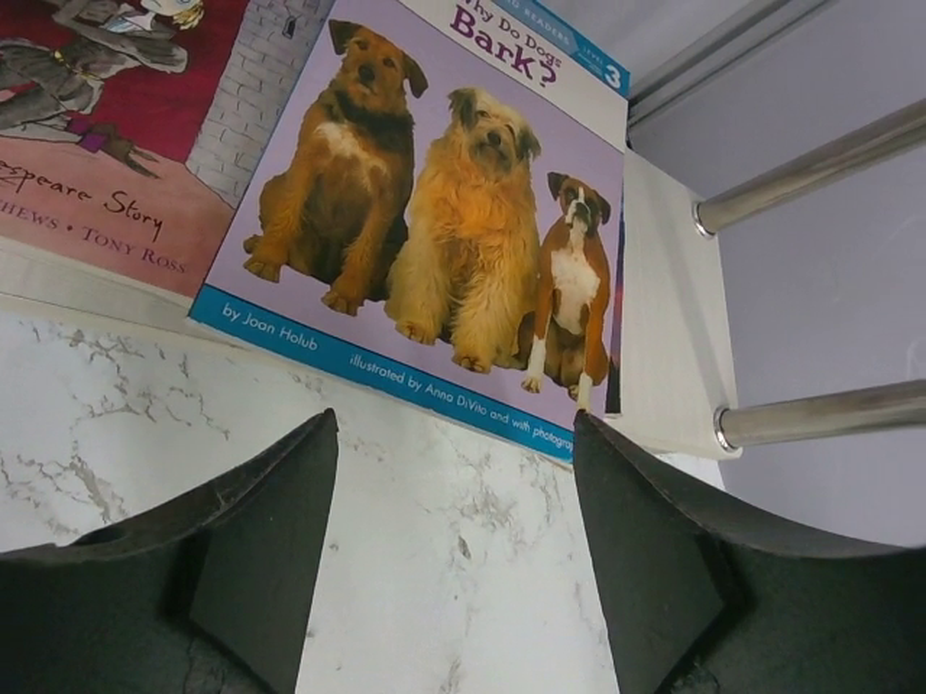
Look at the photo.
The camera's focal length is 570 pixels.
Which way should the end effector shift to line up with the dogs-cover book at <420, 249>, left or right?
Left.
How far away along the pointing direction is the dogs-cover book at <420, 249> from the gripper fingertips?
About 0.079 metres.
